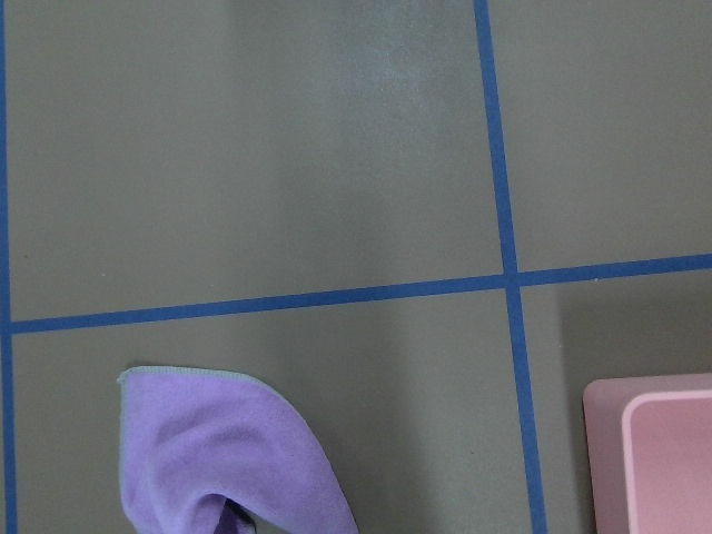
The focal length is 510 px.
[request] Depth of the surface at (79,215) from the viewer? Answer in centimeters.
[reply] 41.2 cm
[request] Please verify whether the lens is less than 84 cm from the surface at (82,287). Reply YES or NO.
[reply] YES
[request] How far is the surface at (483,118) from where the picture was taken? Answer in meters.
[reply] 0.373 m
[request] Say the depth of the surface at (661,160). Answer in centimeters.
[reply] 35.5 cm
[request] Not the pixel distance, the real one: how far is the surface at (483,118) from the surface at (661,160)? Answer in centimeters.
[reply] 12.5 cm
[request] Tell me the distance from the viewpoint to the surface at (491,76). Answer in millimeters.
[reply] 375 mm
